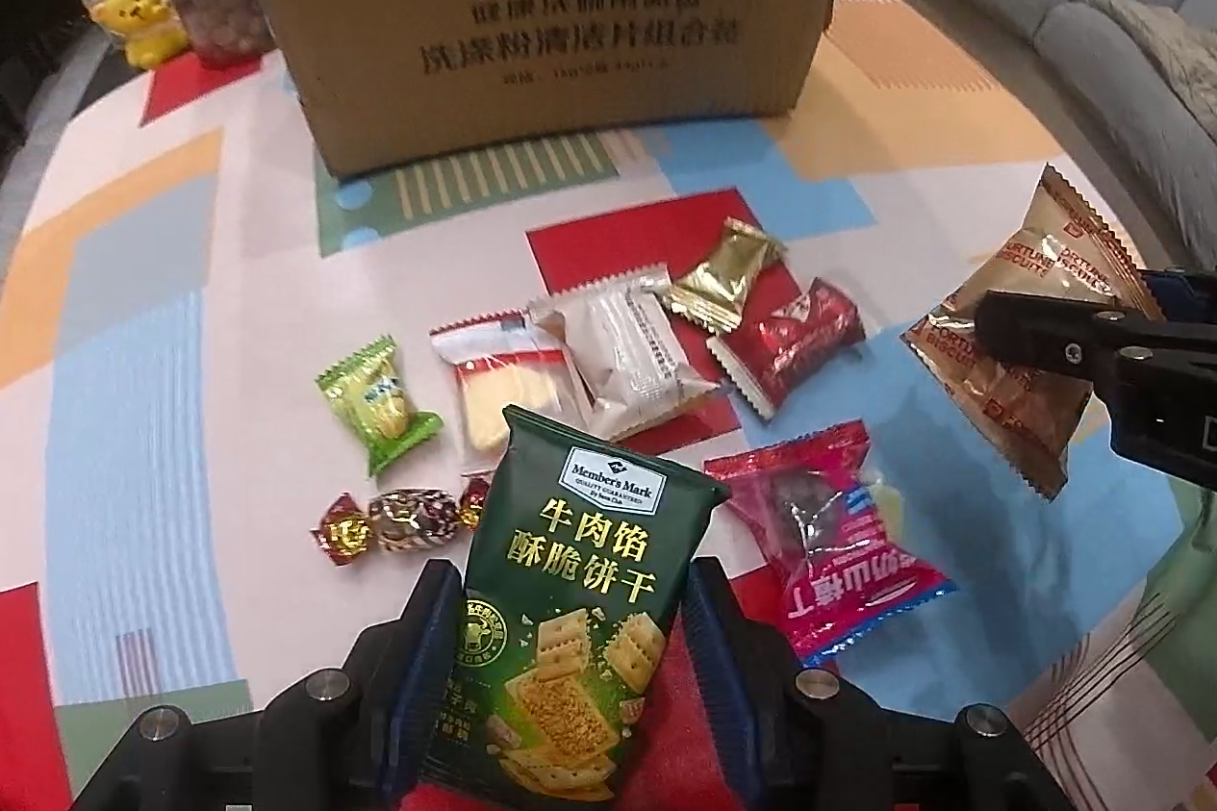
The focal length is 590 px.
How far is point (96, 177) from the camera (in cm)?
26.1
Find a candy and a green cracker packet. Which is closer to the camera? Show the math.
Candy: pixel (361, 388), depth ≈ 18.9 cm
Green cracker packet: pixel (590, 531), depth ≈ 11.4 cm
Comparison: 11.4 < 18.9
Closer: green cracker packet
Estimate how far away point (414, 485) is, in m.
0.189
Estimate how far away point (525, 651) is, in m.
0.108
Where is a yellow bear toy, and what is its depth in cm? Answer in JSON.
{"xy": [141, 10], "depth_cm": 26.3}
